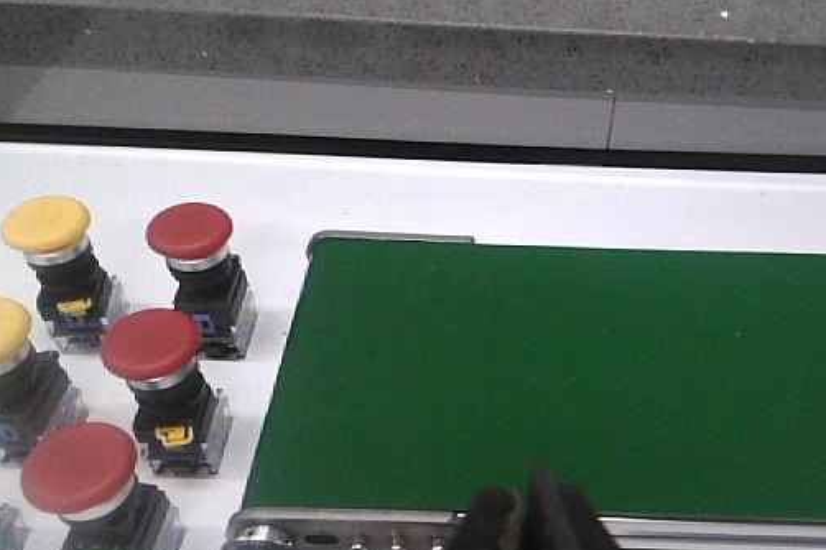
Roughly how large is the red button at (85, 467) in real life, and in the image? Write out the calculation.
Real size: about 3.8 cm
Endpoints: (23, 467), (134, 467)
Size in the image = 134 - 23 = 111 px
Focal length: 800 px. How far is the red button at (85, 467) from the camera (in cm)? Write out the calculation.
Depth = focal length * real size / size in the image = 800 * 3.8 / 111 = 27.4 cm
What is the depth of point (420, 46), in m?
0.49
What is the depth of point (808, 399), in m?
0.33
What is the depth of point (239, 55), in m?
0.50
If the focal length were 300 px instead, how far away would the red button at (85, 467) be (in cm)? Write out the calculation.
Depth = focal length * real size / size in the image = 300 * 3.8 / 111 = 10.3 cm
